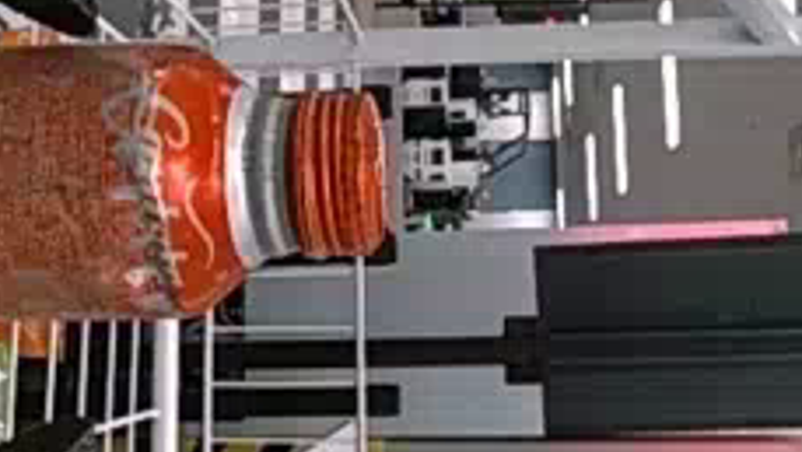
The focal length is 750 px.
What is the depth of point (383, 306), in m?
2.073
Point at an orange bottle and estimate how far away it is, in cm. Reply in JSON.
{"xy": [22, 180], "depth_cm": 15.2}
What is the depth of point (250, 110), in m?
0.165
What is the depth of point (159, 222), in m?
0.154
